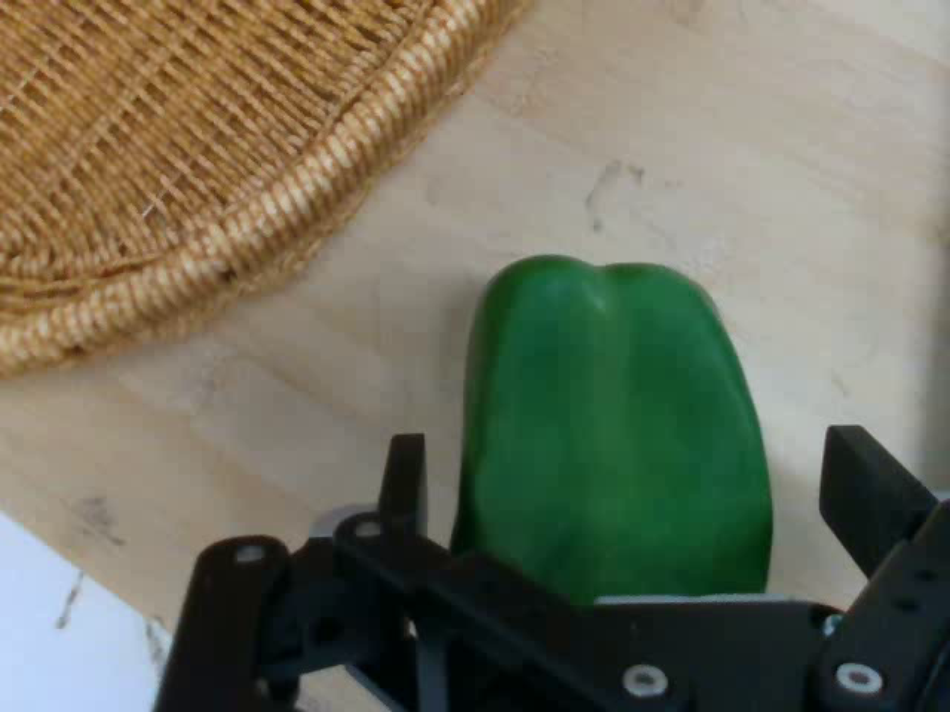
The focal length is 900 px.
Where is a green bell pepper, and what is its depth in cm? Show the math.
Pixel: (618, 430)
Edges: (466, 421), (763, 444)
Size in pixels = sqrt((763 - 466)**2 + (444 - 421)**2) = 298 px
Real size ~ 5.8 cm
Depth = focal length * real size / size in pixels = 900 * 5.8 / 298 = 17.5 cm
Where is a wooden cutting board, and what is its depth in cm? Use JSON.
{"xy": [742, 147], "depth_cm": 24.3}
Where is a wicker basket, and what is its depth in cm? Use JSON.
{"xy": [178, 147], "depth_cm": 25.2}
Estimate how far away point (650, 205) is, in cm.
24.1
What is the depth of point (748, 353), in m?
0.229
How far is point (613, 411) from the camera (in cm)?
17.3
